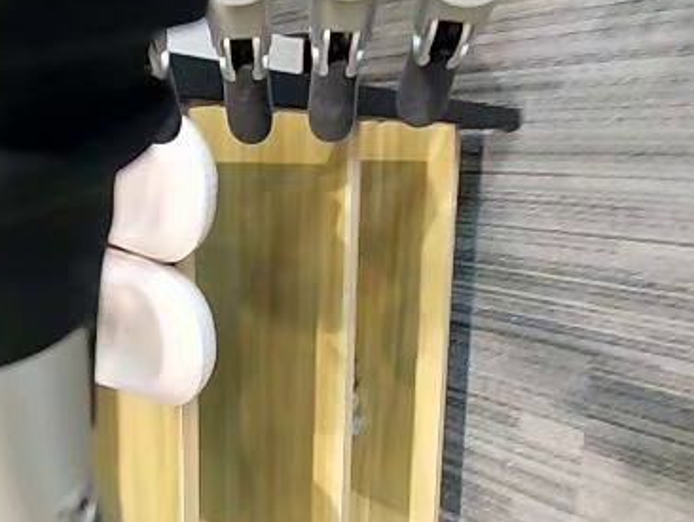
How far is the point at (467, 202) from where the picture was taken?
=> 27.2in
Estimate depth: the point at (321, 116).
=> 7.9in
What distance is there between the point at (420, 359) and the point at (467, 202)?
=> 7.2in
Estimate depth: the point at (366, 242).
=> 25.7in
The point at (444, 329) vs the point at (332, 289), which is nearer the lens?
=> the point at (332, 289)
What's the straight distance from the point at (332, 289) over to the point at (279, 359)?
=> 3.4in
Could you work out the distance between the point at (366, 242) and the point at (444, 329)?
=> 4.6in
How far is the point at (279, 359) from me, looking through this camera?
=> 20.2in
